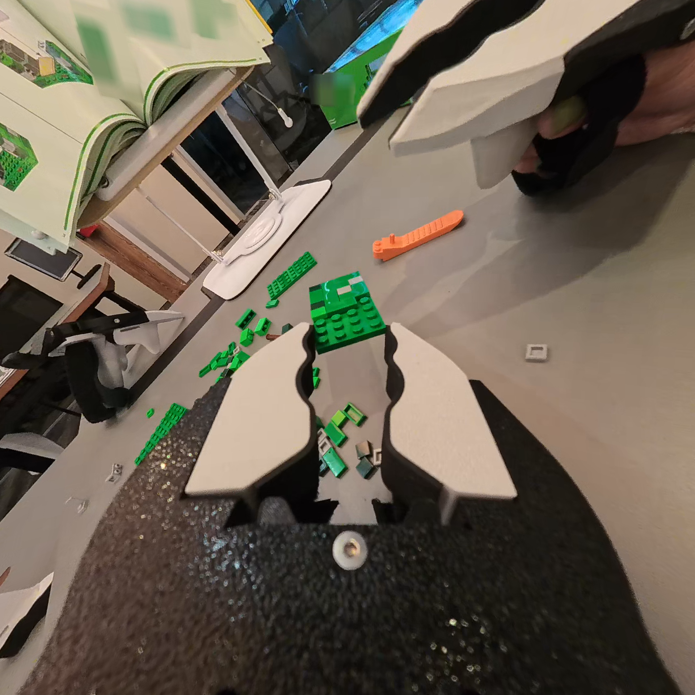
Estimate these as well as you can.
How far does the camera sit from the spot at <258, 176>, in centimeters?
364.9 cm.

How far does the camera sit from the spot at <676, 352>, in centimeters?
11.1 cm.

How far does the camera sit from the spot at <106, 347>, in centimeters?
38.7 cm.

